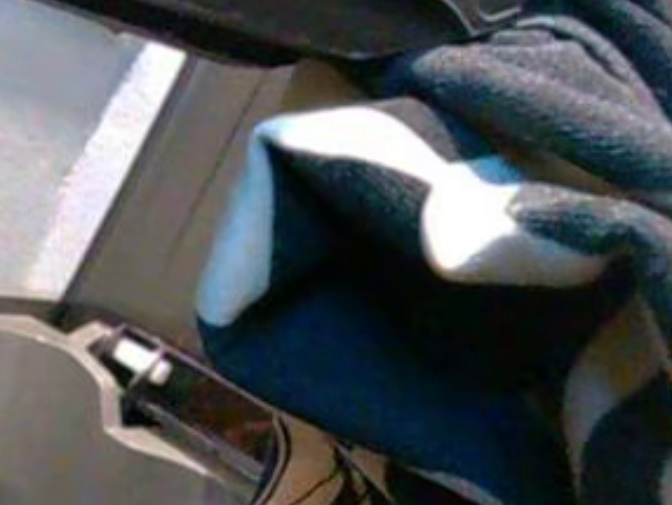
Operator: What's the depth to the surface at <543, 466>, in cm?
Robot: It's roughly 8.1 cm from the lens.
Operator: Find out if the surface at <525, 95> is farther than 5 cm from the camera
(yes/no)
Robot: Yes.
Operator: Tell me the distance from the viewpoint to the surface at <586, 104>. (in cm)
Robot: It's about 7.5 cm away.
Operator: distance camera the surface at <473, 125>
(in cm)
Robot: Depth: 7.8 cm.
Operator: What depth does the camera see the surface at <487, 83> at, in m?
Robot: I'd estimate 0.077 m.
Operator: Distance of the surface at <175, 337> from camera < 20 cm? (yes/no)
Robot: No.
